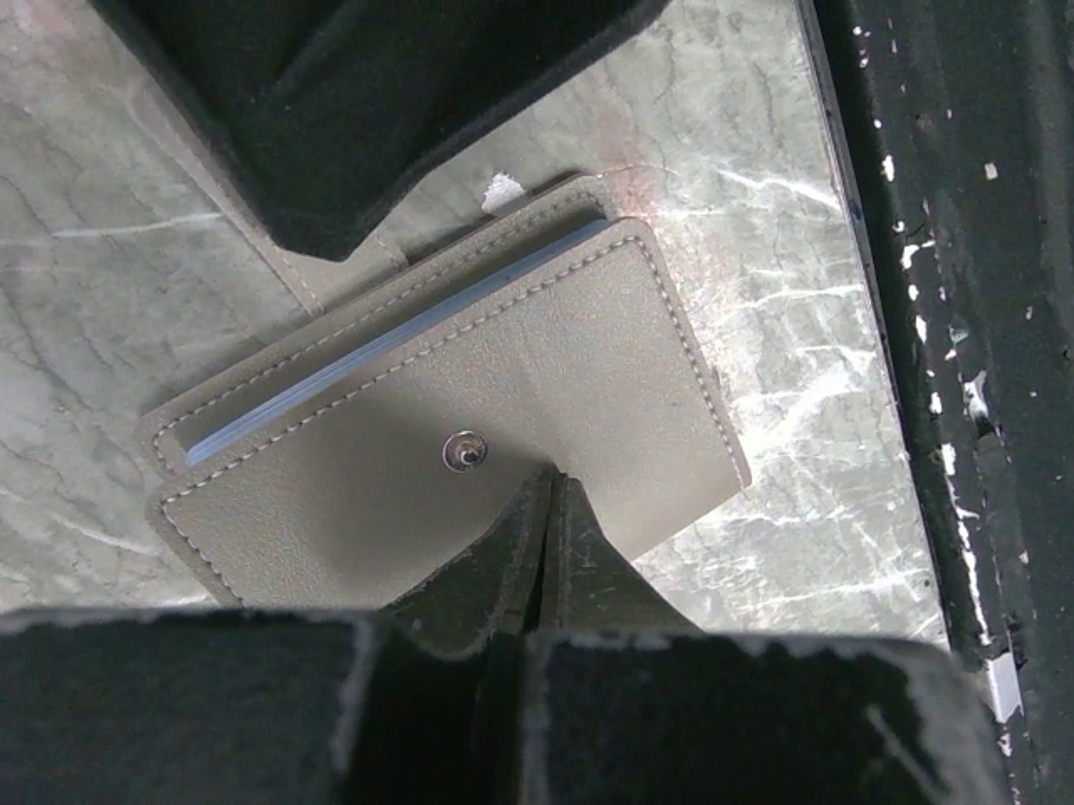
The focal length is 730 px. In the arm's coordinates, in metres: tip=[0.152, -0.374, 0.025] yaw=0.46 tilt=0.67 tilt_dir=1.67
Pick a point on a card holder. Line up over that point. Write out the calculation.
Card holder: pixel (554, 376)
Going straight down, the gripper lands at: (538, 464)
Offset right in the image ≈ 0.002 m
Offset up in the image ≈ 0.022 m
Image right, in the arm's axes = (cos(yaw), sin(yaw)) = (cos(0.46), sin(0.46)) = (0.896, 0.444)
Image up, in the arm's axes = (-sin(yaw), cos(yaw)) = (-0.444, 0.896)
Move = offset right · image right + offset up · image up = 0.002 · (0.896, 0.444) + 0.022 · (-0.444, 0.896) = (-0.008, 0.021) m
New position = tip + move = (0.152, -0.374) + (-0.008, 0.021) = (0.144, -0.353) m
Distance to move = √((-0.008)² + 0.021²) = 0.022 m
Already lined up (within 0.02 m)? 0.022 ≥ 0.02, so no
